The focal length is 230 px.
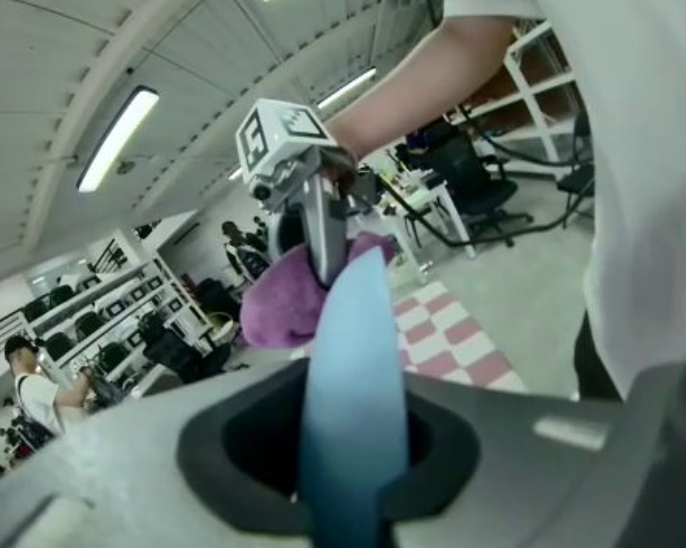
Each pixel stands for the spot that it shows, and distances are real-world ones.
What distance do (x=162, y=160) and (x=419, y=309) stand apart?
144.62 inches

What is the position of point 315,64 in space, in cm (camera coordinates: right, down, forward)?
(-32.3, -311.3, 267.9)

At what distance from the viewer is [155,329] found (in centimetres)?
210.4

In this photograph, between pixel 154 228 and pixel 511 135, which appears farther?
pixel 154 228

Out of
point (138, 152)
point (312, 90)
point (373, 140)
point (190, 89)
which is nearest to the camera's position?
point (373, 140)

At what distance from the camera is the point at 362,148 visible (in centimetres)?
26.6

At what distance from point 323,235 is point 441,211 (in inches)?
120.61

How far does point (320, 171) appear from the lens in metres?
0.21

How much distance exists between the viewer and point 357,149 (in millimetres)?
266

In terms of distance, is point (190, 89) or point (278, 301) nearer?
point (278, 301)

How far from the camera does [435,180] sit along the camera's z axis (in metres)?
1.92

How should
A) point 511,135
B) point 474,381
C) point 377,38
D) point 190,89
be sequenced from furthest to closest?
1. point 377,38
2. point 511,135
3. point 190,89
4. point 474,381

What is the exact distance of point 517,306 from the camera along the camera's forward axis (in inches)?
58.39

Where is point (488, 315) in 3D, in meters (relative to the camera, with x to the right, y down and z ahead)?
(1.041, 0.316, 1.586)

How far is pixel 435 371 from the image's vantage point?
52.4 cm

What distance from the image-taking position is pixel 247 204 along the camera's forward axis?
4.53 metres

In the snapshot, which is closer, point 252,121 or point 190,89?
point 252,121

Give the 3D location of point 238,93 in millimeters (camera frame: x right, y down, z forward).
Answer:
(-1345, -2380, 2367)

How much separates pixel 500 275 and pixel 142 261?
419.2 cm

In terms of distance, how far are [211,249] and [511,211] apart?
5.14m

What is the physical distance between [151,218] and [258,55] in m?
3.20

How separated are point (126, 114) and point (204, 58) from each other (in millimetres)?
1067

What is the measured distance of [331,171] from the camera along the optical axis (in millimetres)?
218
